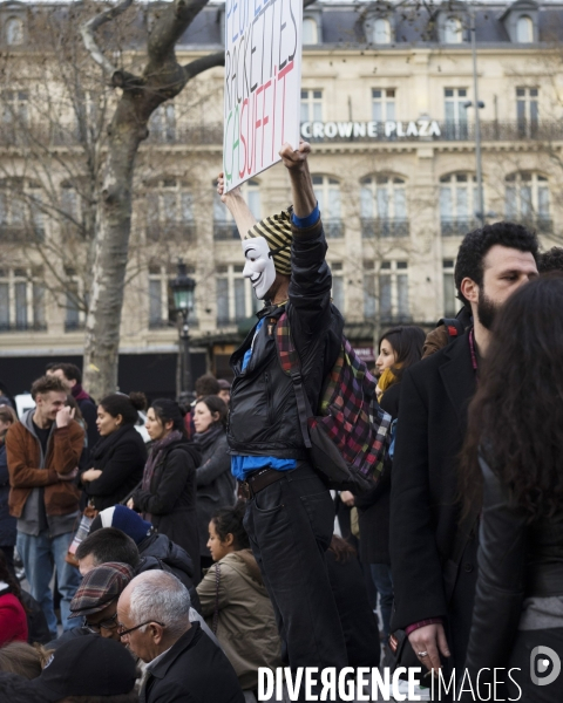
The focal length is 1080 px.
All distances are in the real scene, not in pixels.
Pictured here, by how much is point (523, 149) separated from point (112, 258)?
31.8 meters

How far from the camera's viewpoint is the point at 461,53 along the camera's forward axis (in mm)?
45781

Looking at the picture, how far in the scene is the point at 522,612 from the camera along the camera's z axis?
2529 mm

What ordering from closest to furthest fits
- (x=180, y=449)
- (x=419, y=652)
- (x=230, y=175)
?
(x=419, y=652)
(x=230, y=175)
(x=180, y=449)

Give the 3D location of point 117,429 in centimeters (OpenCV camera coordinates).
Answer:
(-129, 62, 854)

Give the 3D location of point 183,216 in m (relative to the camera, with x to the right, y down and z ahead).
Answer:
(-3.25, -4.49, 35.81)

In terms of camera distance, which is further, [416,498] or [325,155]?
[325,155]

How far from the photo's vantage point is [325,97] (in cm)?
4509

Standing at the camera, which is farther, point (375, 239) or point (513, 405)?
point (375, 239)

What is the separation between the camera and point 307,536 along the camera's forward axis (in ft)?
13.3

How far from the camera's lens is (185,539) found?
763 cm

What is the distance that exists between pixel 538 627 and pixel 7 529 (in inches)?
297

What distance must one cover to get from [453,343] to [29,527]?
19.8ft

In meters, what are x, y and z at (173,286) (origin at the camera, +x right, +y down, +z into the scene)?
(-2.22, -1.33, 22.09)

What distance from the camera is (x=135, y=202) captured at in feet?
107

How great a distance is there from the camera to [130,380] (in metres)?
42.0

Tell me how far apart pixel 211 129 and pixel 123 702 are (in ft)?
132

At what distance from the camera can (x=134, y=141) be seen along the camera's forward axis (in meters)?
14.8

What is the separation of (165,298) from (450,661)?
39806 mm

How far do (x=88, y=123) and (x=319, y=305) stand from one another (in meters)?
26.1

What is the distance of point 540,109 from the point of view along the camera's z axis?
147 ft

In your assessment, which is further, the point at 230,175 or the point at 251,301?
the point at 251,301

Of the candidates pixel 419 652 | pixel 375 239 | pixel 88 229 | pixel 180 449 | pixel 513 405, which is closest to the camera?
pixel 513 405
